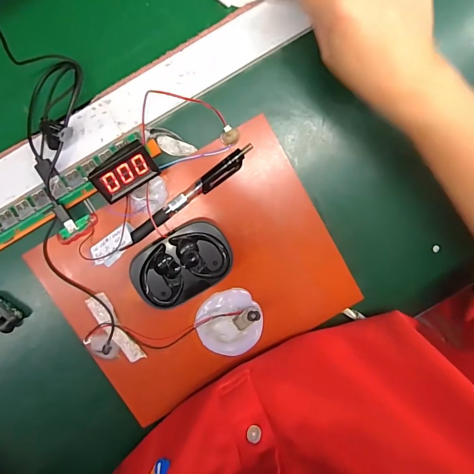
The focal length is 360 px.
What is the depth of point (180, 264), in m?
0.305
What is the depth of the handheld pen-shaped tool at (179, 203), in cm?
31.9
